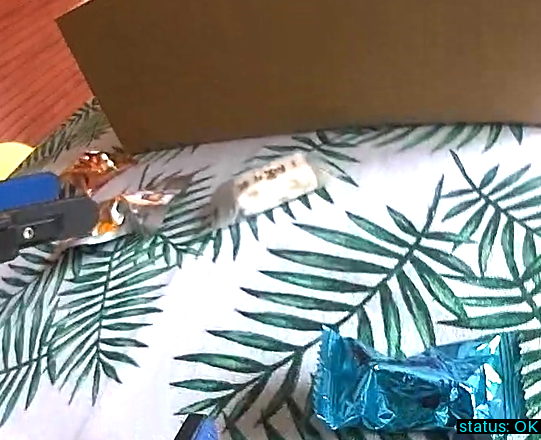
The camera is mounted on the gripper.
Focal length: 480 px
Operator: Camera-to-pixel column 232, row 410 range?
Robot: Roughly 151 millimeters.
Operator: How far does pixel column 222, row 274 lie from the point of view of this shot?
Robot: Roughly 209 millimeters.
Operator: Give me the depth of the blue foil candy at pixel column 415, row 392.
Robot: Roughly 117 millimeters.
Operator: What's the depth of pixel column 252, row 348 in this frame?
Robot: Roughly 170 millimeters.
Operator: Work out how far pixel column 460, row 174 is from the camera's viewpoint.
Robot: Roughly 207 millimeters.
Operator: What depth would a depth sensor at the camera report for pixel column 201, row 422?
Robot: Roughly 106 millimeters.
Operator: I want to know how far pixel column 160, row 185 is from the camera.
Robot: Roughly 294 millimeters.
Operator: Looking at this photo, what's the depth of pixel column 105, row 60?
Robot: Roughly 294 millimeters.
